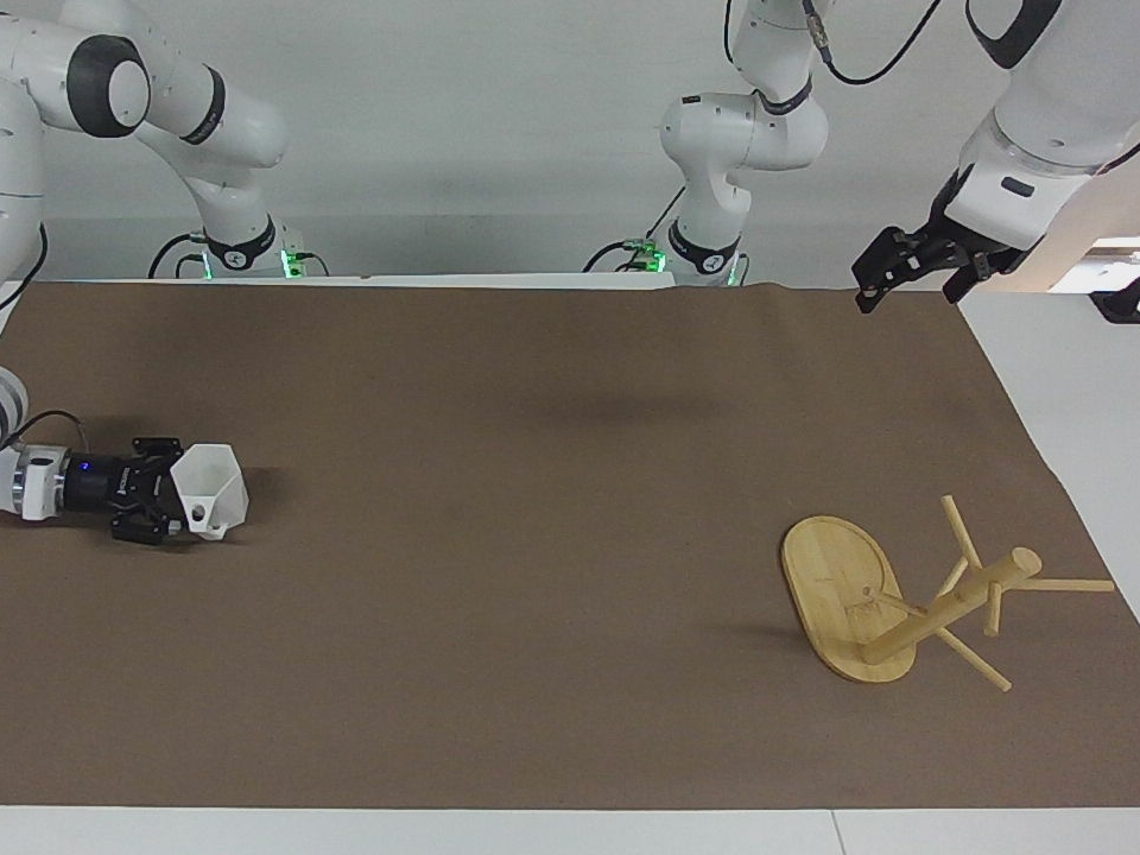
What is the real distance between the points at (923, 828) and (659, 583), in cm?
36.6
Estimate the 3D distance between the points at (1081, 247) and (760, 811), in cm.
210.9
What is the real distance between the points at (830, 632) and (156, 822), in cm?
79.6
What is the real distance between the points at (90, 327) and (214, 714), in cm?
67.5
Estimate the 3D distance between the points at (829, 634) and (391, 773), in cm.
54.4
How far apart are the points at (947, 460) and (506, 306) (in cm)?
69.7
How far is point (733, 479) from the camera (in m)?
1.03
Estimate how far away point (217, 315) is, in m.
1.20
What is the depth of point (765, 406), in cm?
110.2
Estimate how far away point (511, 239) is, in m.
1.95
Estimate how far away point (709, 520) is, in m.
0.99
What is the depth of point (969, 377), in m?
1.15
